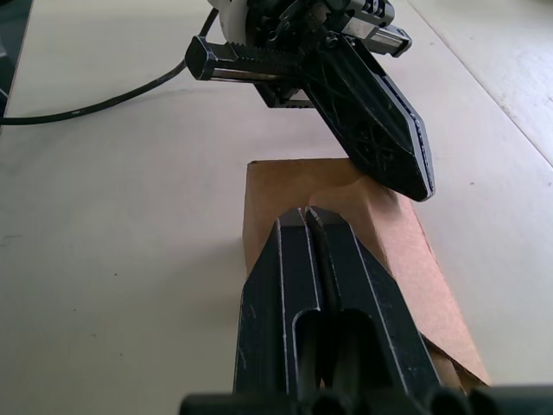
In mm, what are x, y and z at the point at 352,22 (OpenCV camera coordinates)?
(33, -76, 139)

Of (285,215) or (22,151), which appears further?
(22,151)

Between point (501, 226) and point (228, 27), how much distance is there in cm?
20.2

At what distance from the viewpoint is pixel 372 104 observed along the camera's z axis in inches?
4.96

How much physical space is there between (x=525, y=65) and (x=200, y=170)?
1.096ft

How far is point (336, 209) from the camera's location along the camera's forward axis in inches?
4.55

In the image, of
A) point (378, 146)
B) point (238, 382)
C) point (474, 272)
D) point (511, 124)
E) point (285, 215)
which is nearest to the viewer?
point (238, 382)

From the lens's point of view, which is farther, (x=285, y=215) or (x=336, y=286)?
(x=285, y=215)

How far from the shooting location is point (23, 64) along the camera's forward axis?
0.272 m

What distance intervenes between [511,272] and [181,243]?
7.62 inches

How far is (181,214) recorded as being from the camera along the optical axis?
0.204 metres

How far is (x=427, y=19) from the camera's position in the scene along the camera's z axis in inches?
14.49

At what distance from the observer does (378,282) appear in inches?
2.56

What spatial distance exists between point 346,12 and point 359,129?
49mm

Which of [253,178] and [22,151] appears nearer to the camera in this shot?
[253,178]

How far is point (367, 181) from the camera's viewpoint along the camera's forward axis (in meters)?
0.124

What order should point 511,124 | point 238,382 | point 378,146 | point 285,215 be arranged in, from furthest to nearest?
point 511,124 → point 378,146 → point 285,215 → point 238,382

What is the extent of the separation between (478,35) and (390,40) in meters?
0.262

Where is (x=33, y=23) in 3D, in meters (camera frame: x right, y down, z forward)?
(-0.217, -0.165, 0.307)

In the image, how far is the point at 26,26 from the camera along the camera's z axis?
1.015ft

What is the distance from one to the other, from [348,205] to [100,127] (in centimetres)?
19.8

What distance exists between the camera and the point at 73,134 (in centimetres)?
23.2

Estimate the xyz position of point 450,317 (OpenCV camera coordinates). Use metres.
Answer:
(0.054, 0.034, 0.102)
